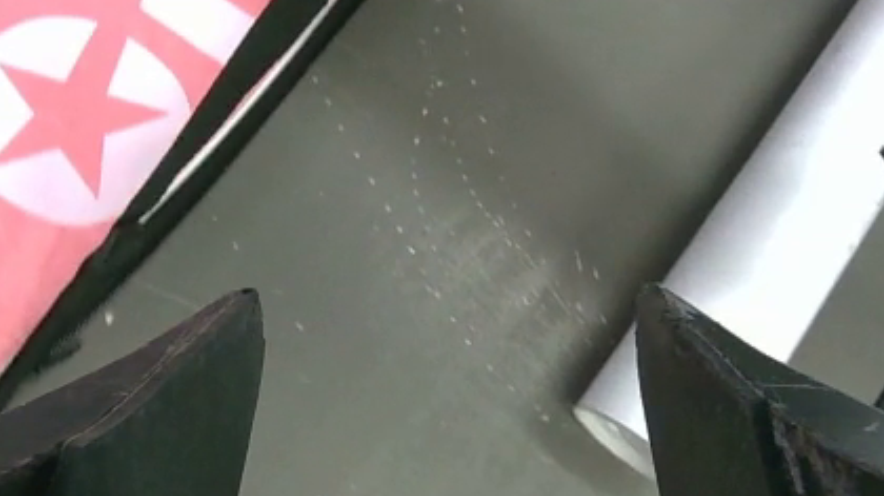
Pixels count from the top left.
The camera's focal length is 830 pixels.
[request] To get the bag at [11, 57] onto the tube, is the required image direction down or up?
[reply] down
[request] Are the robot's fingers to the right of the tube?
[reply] nope
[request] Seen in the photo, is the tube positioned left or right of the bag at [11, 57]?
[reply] right
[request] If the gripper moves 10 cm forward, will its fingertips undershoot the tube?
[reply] yep
